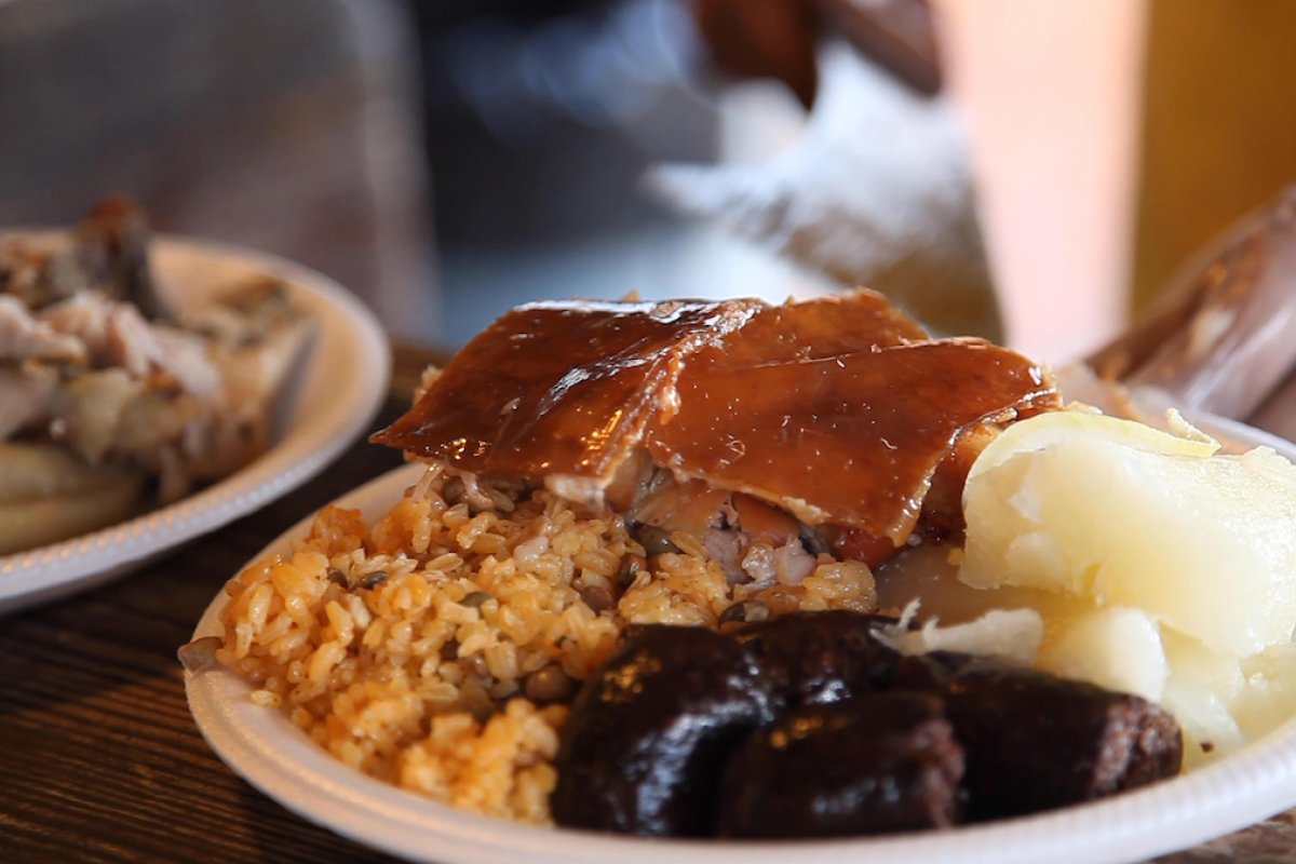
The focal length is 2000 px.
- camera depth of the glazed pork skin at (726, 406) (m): 0.404
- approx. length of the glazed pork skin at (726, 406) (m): 0.139
